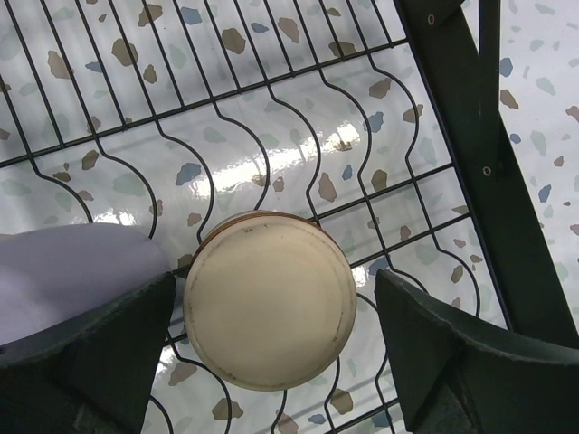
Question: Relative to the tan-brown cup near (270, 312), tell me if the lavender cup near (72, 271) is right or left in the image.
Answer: left

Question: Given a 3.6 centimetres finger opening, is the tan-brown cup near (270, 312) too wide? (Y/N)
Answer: Y

